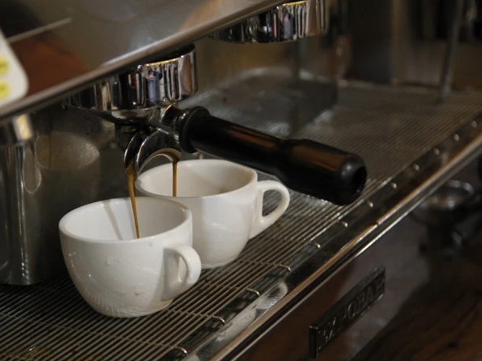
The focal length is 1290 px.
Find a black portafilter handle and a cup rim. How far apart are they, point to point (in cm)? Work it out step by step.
Black portafilter handle: pixel (277, 157), depth ≈ 70.6 cm
Cup rim: pixel (129, 240), depth ≈ 73.5 cm
Difference in the image plane ≈ 9.4 cm
Depth difference = 73.5 − 70.6 = 2.9 cm
Straight-line distance = √(difference in the image plane² + depth difference²) = √(9.4² + 2.9²) = 9.8 cm
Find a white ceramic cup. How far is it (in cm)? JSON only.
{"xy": [217, 203], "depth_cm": 79.2}
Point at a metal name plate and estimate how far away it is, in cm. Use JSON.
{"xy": [346, 310], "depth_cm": 84.1}
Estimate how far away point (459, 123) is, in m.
1.046
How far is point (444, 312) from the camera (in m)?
0.953
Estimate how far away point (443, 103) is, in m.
1.107
